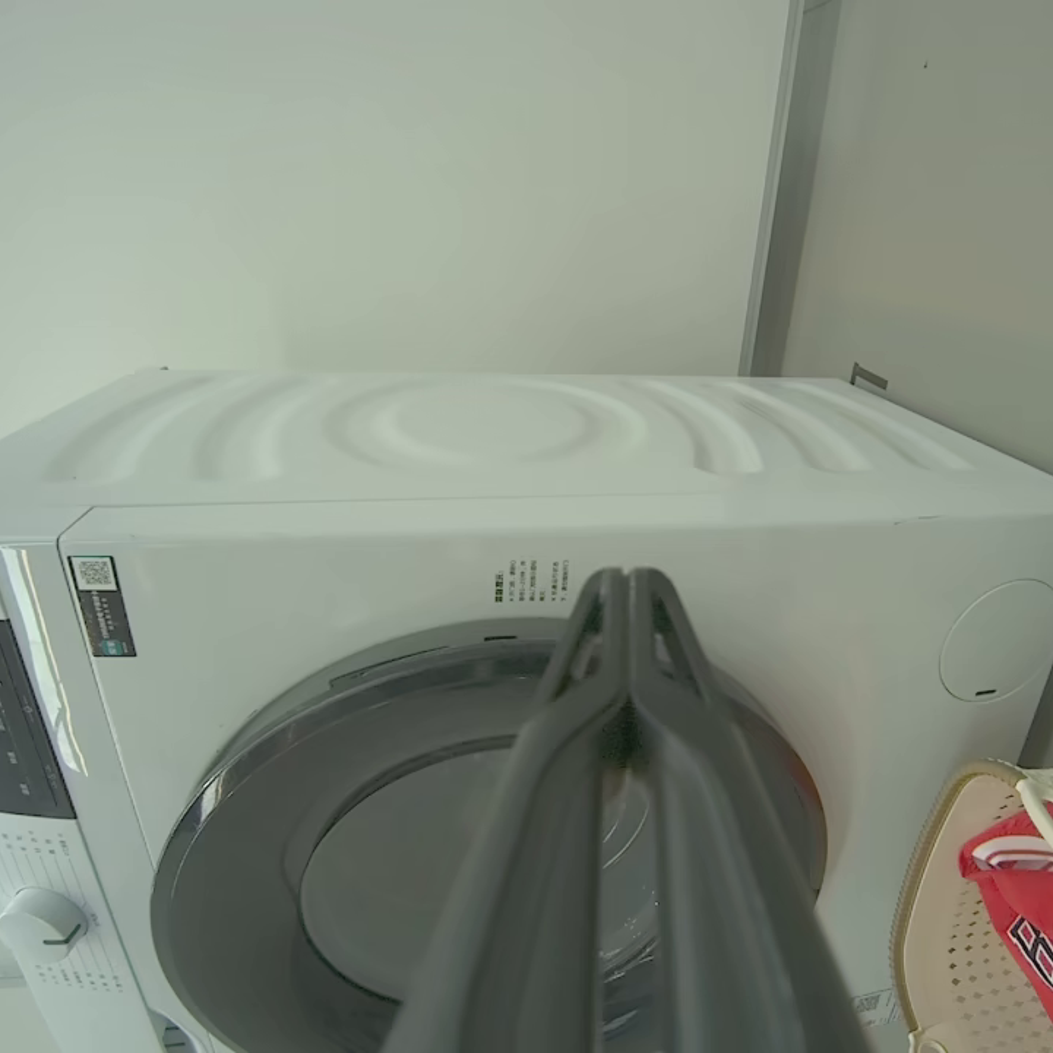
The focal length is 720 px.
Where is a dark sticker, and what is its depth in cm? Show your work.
Position in the image: (98, 587)
Endpoints: (90, 557), (113, 656)
Apparent size = √((113 − 90)² + (656 − 557)²) = 102 px
Actual size ≈ 5.7 cm
Distance from the camera = focal length × actual size / apparent size = 720 × 5.7 / 102 = 40.2 cm
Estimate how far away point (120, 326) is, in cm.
82.4
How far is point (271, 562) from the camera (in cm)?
38.9
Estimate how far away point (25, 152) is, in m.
0.732
